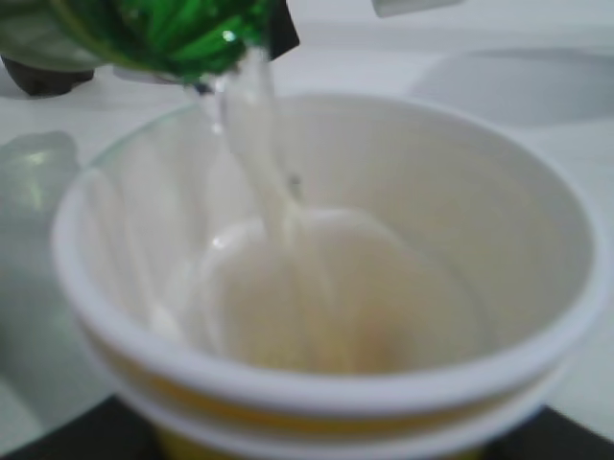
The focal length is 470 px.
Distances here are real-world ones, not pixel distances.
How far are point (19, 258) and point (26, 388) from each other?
2.88 inches

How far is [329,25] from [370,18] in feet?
0.137

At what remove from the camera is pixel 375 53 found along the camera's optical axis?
399 millimetres

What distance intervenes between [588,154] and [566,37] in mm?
185

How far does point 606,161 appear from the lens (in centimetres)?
26.0

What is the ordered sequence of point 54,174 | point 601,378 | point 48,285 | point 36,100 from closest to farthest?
1. point 601,378
2. point 48,285
3. point 54,174
4. point 36,100

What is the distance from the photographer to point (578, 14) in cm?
43.5

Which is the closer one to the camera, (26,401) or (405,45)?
(26,401)

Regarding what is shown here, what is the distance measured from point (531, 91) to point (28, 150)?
33.1cm

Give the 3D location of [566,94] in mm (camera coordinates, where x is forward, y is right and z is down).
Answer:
(323, 176, -81)

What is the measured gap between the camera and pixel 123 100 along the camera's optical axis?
34.6cm

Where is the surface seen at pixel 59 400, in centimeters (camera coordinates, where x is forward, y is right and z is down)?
(15.9, -8.2, 6.2)

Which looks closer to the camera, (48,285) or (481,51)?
(48,285)

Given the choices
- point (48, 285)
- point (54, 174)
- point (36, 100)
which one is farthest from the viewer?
point (36, 100)

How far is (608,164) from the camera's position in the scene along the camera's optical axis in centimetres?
25.8

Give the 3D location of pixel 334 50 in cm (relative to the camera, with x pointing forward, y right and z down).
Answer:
(40.9, 2.4, -14.2)

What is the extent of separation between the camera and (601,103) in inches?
12.25

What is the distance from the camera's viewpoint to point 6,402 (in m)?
0.159

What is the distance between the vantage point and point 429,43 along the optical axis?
0.406 meters

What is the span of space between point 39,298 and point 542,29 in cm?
42.9

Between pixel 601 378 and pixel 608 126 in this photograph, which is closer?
pixel 601 378

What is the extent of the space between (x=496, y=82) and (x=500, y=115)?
4.9cm

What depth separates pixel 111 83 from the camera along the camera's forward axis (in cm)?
37.1
